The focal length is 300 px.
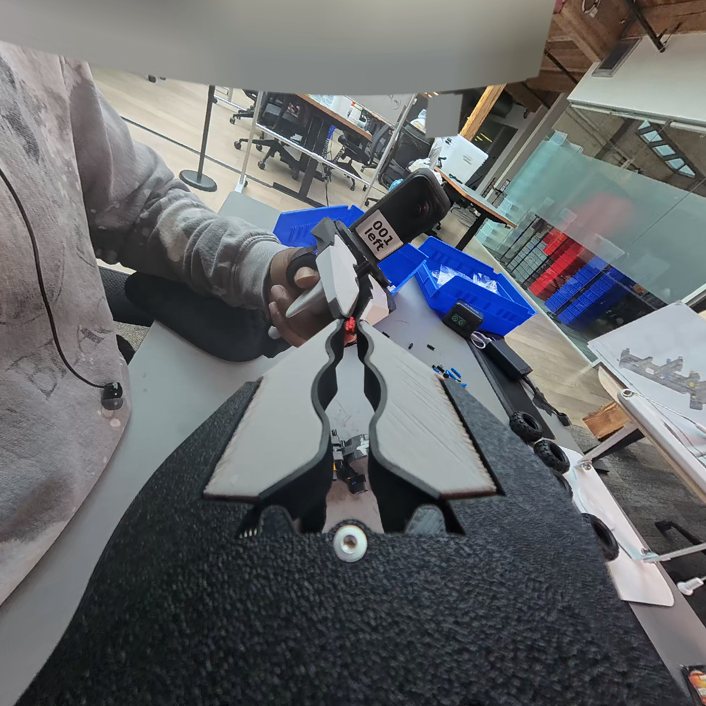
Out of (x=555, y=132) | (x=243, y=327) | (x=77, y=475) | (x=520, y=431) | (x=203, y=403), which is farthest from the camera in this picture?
(x=555, y=132)

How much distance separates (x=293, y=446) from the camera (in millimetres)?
74

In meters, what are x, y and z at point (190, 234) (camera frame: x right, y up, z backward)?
(-0.175, 0.128, -0.320)

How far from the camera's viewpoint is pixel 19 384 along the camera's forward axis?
0.176 m

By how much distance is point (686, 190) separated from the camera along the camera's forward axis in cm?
328.4

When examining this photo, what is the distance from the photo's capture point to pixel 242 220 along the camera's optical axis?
1.112ft

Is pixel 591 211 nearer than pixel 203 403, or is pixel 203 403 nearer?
pixel 203 403

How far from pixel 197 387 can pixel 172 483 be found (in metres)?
0.270

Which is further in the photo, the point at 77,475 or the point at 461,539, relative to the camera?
the point at 77,475

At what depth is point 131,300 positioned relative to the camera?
1.125 ft

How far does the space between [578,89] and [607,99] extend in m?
0.666

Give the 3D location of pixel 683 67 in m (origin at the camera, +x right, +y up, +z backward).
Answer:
(3.758, 3.244, -3.370)

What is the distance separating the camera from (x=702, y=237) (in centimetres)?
304.6

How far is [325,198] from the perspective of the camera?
3212 millimetres

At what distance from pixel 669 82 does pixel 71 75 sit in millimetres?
5871

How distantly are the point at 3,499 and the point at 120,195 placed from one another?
270 millimetres

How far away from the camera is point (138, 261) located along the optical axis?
0.343 m

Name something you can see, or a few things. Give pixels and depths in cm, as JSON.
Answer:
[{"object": "grey table", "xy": [172, 382], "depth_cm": 29.8}]
